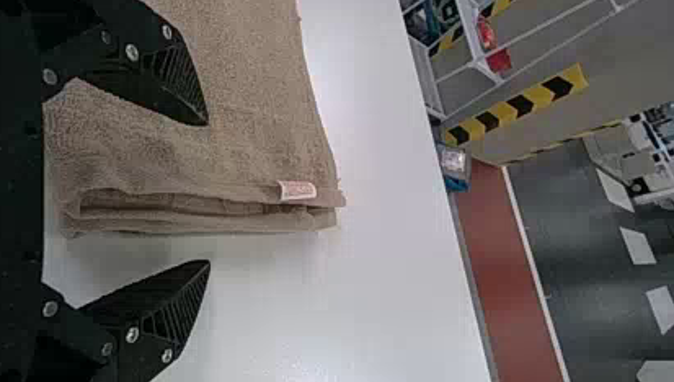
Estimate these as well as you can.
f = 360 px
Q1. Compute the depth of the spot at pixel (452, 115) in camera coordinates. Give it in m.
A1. 2.149 m

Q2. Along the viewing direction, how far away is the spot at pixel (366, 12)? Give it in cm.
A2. 42.8 cm

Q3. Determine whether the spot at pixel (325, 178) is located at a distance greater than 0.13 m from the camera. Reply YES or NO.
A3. YES

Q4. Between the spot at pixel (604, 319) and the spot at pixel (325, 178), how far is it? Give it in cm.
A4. 412.3 cm

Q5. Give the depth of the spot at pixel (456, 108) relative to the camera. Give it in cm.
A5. 214.3 cm

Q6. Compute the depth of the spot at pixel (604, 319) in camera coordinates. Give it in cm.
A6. 328.9 cm

